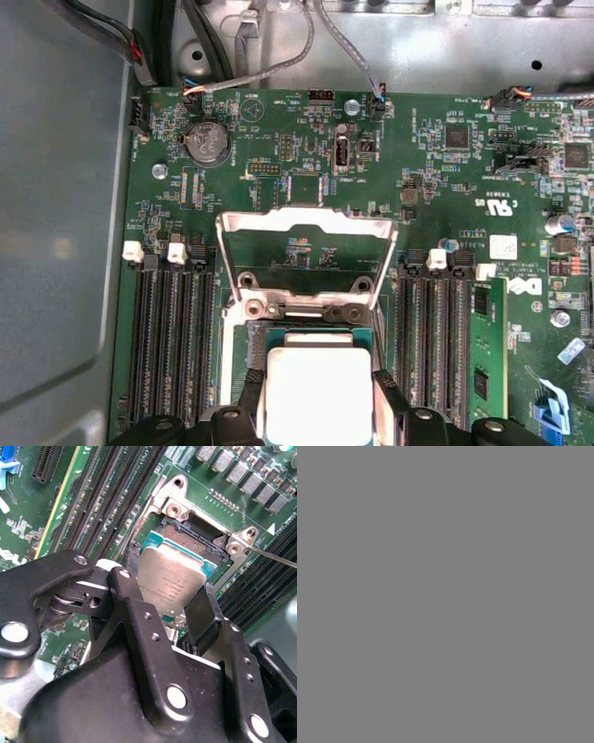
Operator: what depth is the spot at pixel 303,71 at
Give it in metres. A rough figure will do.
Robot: The spot at pixel 303,71 lies at roughly 0.20 metres from the camera.
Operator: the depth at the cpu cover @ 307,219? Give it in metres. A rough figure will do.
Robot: The depth of the cpu cover @ 307,219 is 0.17 metres.
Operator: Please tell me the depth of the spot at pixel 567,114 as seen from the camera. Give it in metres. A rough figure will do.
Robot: The spot at pixel 567,114 is at a depth of 0.18 metres.
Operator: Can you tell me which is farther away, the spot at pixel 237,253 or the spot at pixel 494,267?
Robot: Of the spot at pixel 237,253 and the spot at pixel 494,267, the one sitting further away is the spot at pixel 237,253.
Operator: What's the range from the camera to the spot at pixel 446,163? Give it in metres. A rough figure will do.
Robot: Measured from the camera, the spot at pixel 446,163 is 0.18 metres away.
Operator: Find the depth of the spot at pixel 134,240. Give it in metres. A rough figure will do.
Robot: The scene depth at the spot at pixel 134,240 is 0.18 metres.
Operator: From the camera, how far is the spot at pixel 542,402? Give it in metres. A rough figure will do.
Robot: The depth of the spot at pixel 542,402 is 0.17 metres.
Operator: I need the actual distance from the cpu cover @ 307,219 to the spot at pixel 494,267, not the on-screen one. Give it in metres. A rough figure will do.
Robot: As the crow flies, the cpu cover @ 307,219 to the spot at pixel 494,267 is 0.08 metres.
